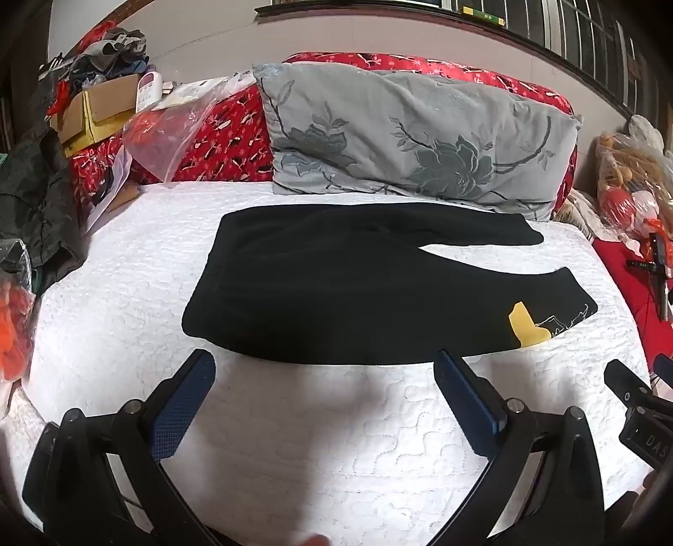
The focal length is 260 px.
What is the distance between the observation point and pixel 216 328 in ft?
0.756

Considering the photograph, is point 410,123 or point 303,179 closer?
point 410,123

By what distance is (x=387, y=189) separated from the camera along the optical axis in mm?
480

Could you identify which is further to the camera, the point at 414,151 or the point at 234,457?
the point at 414,151

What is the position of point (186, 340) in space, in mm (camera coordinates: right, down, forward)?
(-141, 66, 231)

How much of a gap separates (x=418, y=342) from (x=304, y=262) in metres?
0.150

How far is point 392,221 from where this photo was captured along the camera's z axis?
1.120 feet

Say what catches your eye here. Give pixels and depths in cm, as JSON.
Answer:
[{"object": "black pants", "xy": [337, 286], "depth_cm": 27.0}, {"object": "white quilt", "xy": [126, 294], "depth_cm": 27.5}, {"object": "grey pillow", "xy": [412, 139], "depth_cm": 38.0}]

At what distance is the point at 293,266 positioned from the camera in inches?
11.29

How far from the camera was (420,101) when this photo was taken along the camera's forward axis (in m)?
0.336

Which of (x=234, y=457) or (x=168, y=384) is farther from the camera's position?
(x=234, y=457)

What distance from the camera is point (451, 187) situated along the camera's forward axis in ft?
1.430

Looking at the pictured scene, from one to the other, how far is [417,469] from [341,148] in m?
0.468

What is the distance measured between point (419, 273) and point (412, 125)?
0.868ft

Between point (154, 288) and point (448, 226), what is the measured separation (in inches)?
16.50

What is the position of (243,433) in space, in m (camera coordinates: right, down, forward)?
(-0.066, 0.128, 0.174)

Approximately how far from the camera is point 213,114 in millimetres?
507

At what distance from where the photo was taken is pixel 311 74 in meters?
0.337
